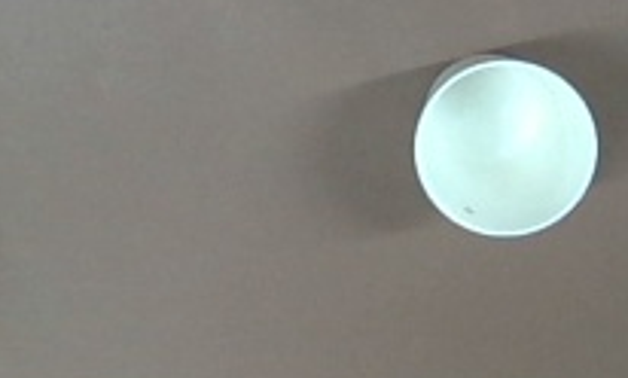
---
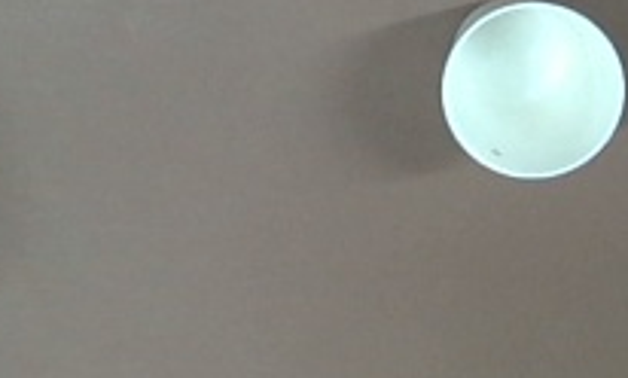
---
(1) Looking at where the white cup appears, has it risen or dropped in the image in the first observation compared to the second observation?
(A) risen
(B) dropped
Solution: (B) dropped
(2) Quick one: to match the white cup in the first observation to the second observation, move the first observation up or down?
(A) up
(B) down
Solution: (A) up
